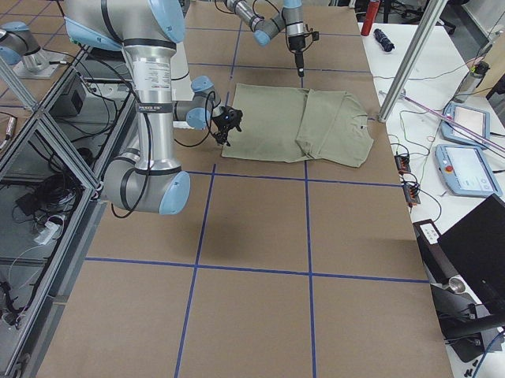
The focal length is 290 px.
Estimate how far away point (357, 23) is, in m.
2.045
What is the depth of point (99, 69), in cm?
313.8
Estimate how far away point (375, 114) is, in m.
1.448
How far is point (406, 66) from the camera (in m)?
1.181
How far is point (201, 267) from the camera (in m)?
1.017
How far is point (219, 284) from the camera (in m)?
0.982
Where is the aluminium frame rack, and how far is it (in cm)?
(55, 220), 186.4 cm
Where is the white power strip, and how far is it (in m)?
(43, 237), 1.838 m
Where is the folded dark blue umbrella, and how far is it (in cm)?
(387, 44), 196.6 cm
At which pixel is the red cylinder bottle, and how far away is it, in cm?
(371, 12), 198.0 cm
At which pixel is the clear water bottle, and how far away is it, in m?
(476, 74), 1.554 m
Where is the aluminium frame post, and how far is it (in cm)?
(383, 112), 138.3 cm
